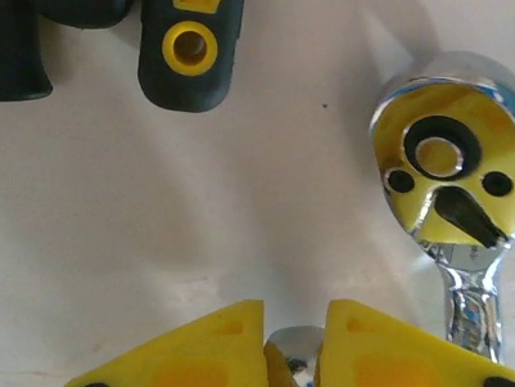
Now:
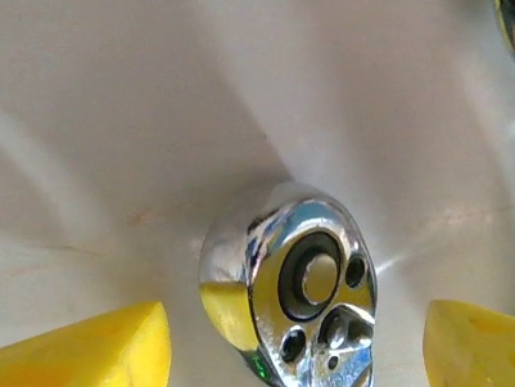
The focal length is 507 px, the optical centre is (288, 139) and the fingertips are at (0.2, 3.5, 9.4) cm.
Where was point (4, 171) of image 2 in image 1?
out of view
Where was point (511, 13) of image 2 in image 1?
[393, 193]
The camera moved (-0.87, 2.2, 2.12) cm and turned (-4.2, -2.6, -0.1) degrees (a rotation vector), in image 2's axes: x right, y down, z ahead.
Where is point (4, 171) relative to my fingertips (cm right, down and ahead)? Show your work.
Match in image 1: out of view, so can't triangulate
Depth ≈ 8.4 cm
Right of the camera = (x - centre x) · depth / focal length = (4 - 288) · 8.4 / 507 = -4.7 cm
Down from the camera = (y - centre y) · depth / focal length = (171 - 139) · 8.4 / 507 = 0.5 cm
From the fingertips = (right, down, depth) - fingertips = (-4.7, 0.5, 8.4) - (0.2, 3.5, 9.4) = (-4.9, -3.0, -1.0) cm
Between the fingers? no
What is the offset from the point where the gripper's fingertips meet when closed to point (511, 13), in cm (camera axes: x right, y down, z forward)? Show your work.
Match in image 1: (393, 193)
Lens distortion: small
Without the rotation = (393, 193) rotated by (4.2, 2.6, 0.1) degrees = (417, 156)
Shift in y = 156 - 13 = 143 px
Pixels from centre = 156 - 139 = 17 px
Depth = (focal length · move down - pixels from centre · move ahead) / shift = (507 · 2.2 - 17 · 2.12) / 143 = (1115.4 - 36.04) / 143 = 1079.36 / 143 = 7.5 cm
Right of the camera = (x - centre x) · depth / focal length = (511 - 288) · 7.5 / 507 = 3.3 cm
Down from the camera = (y - centre y) · depth / focal length = (13 - 139) · 7.5 / 507 = -1.9 cm
From the fingertips = (right, down, depth) - fingertips = (3.3, -1.9, 7.5) - (0.2, 3.5, 9.4) = (3.1, -5.4, -1.9) cm
Between the fingers? no
